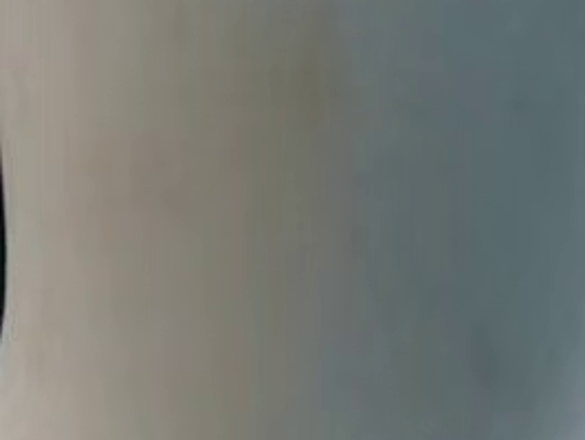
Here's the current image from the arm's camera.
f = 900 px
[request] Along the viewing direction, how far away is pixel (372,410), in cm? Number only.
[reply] 5.6
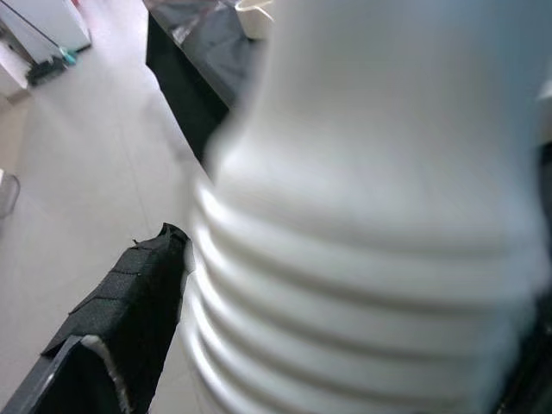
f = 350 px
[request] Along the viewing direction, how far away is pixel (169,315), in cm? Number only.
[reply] 8.0
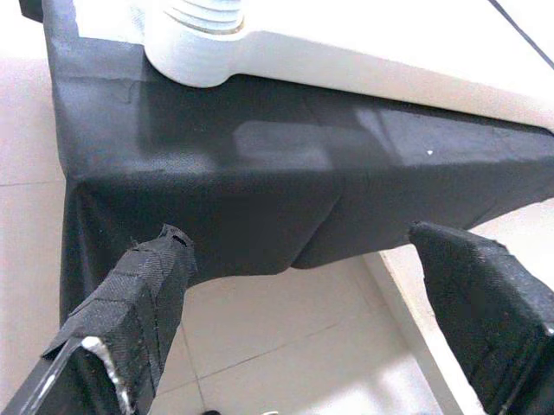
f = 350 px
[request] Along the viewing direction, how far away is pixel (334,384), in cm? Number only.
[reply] 87.5
